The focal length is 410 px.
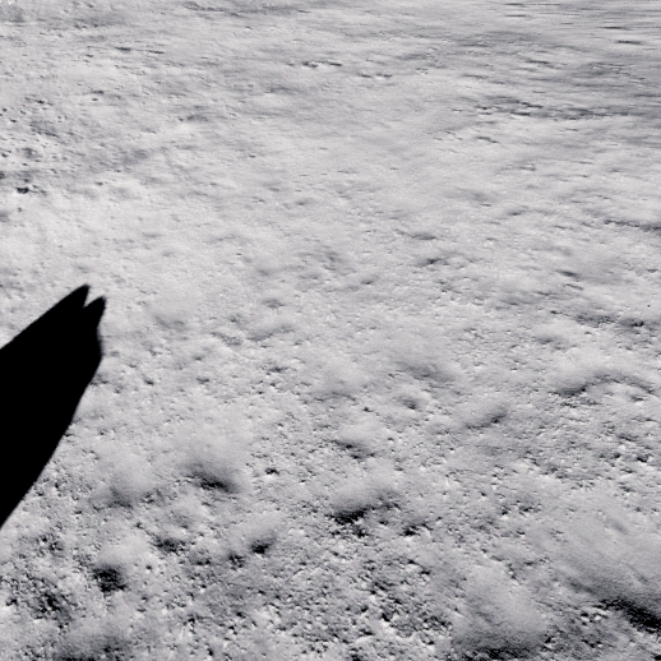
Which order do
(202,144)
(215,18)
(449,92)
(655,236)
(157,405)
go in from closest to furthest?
1. (157,405)
2. (655,236)
3. (202,144)
4. (449,92)
5. (215,18)

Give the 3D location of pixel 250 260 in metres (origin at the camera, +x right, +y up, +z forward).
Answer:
(-2.16, 1.89, 10.77)

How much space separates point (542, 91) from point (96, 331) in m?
16.9

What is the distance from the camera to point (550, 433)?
6.67m

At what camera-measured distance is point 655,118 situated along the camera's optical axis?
12573 millimetres

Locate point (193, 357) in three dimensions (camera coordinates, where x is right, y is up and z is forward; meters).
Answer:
(-3.01, -0.58, 8.79)

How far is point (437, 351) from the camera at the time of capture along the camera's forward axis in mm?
8074

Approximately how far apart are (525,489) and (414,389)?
227 centimetres

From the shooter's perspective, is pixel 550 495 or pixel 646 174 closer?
pixel 550 495

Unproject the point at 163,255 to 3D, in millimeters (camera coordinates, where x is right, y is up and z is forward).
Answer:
(-4747, 2141, 11260)

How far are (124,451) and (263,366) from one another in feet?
9.83

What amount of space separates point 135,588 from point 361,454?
3.87 meters

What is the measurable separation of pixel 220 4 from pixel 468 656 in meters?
36.7

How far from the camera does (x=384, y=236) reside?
35.0 feet

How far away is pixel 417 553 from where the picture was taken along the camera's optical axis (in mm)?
5798

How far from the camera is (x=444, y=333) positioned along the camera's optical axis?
8.34 metres

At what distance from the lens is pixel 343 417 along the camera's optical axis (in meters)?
7.41

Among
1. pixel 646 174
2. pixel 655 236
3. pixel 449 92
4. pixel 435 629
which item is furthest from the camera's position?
pixel 449 92

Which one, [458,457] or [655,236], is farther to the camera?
[655,236]

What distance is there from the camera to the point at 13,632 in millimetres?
5777

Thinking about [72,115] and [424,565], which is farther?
[72,115]

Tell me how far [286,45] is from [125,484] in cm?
2273

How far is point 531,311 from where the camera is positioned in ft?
27.4
